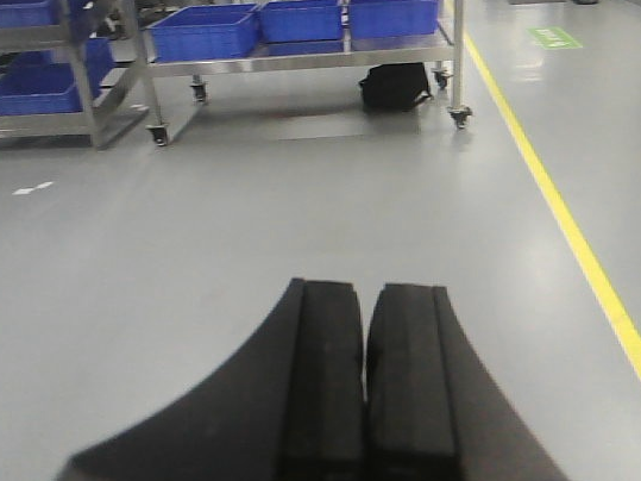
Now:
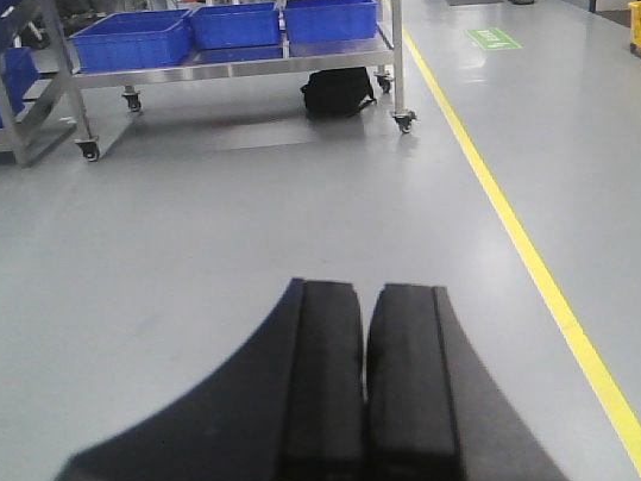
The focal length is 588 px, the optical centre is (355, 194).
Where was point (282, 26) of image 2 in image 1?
[345, 22]
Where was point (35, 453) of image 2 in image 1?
[111, 403]
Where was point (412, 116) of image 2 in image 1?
[468, 112]
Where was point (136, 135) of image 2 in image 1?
[201, 123]
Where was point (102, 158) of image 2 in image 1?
[171, 144]
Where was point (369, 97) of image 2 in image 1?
[425, 92]
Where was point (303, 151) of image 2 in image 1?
[360, 143]
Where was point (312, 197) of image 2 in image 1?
[367, 186]
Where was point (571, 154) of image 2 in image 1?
[630, 154]
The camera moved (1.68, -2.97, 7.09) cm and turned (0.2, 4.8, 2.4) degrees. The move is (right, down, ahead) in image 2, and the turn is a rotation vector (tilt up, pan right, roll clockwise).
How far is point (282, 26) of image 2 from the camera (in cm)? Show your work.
In image 1: (345, 22)
Lens distortion: small
Without the rotation = (345, 22) rotated by (-0.2, -4.8, -2.4) degrees = (288, 25)
Disparity in x = 288 − 282 = 6 px, too small to triangulate
Depth ≈ 319.9 cm
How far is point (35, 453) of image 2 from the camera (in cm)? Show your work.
In image 1: (111, 403)
Lens distortion: small
Without the rotation = (111, 403) rotated by (-0.2, -4.8, -2.4) degrees = (60, 425)
Disparity in y = 425 − 453 = -28 px
Pixels from centre = 425 − 194 = 231 px
Depth = (focal length × move down − pixels from centre × move ahead) / disparity = (588 × (-2.97) − 231 × 7.09) / (-28) = (-1746.36 − 1637.79) / (-28) = -3384.15 / (-28) = 120.9 cm
